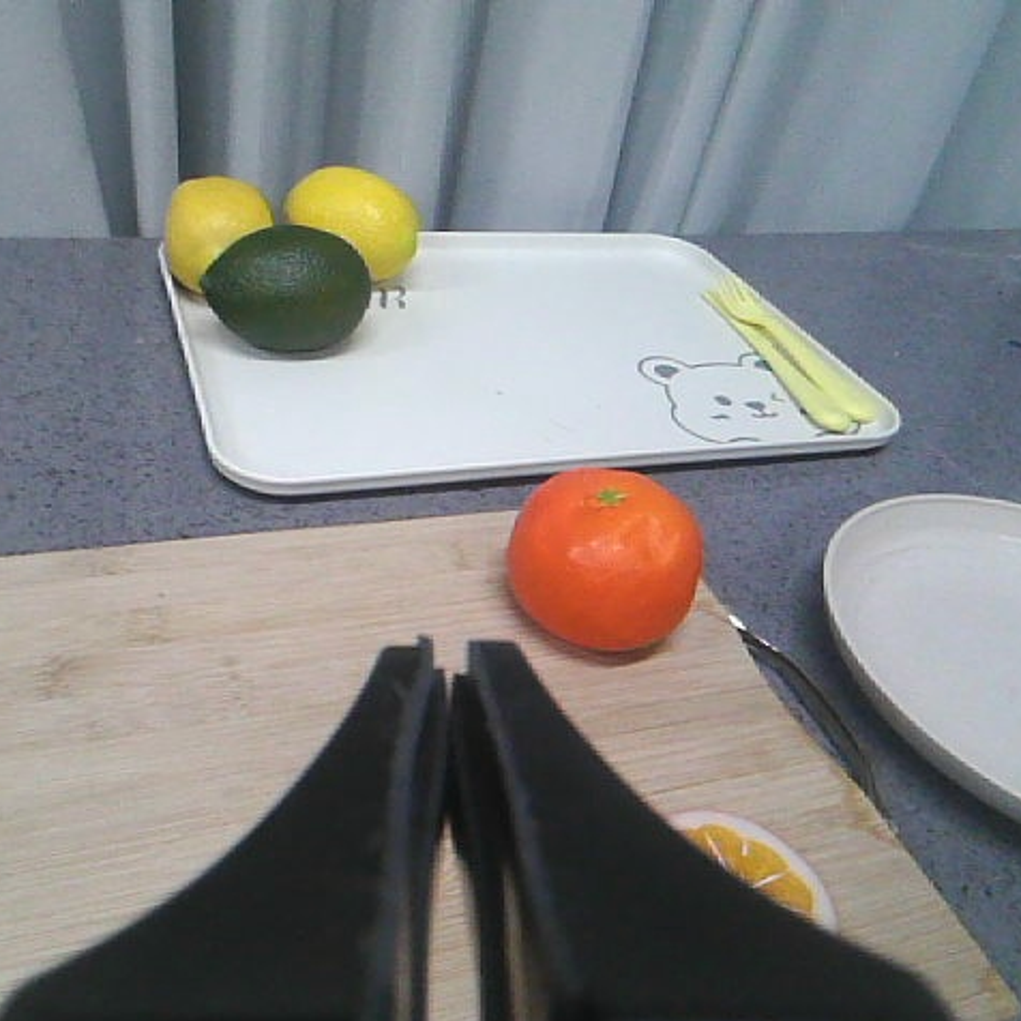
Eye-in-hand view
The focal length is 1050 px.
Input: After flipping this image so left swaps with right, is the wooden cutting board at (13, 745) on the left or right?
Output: Right
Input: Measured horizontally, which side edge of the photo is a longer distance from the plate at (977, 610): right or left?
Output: Left
